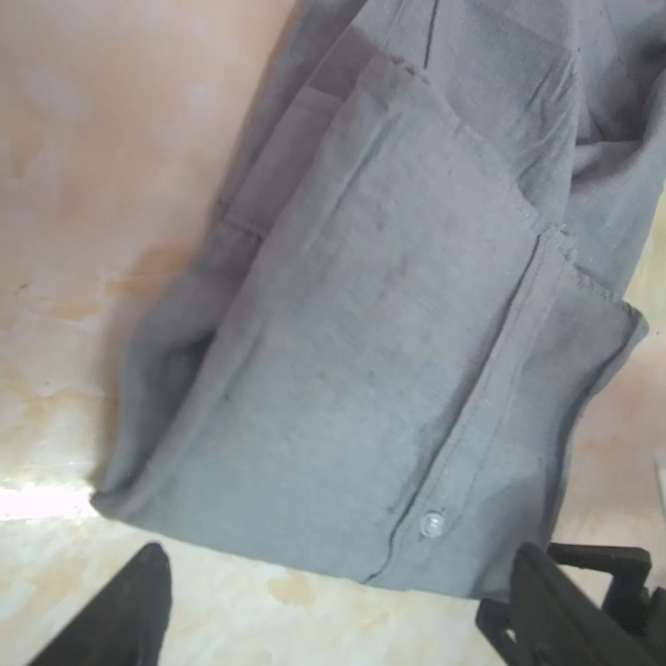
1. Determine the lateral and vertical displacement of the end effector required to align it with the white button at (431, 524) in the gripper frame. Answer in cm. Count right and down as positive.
4.7, 9.4
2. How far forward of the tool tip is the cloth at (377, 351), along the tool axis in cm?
8.6
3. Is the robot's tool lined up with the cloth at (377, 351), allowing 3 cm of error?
yep
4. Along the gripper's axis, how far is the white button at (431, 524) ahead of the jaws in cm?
8.9
